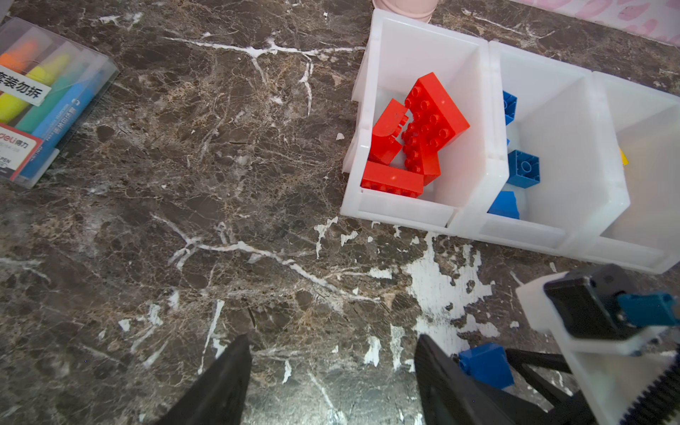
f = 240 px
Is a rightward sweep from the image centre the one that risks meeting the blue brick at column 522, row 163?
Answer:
yes
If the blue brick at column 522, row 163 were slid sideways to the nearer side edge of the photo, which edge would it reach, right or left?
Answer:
right
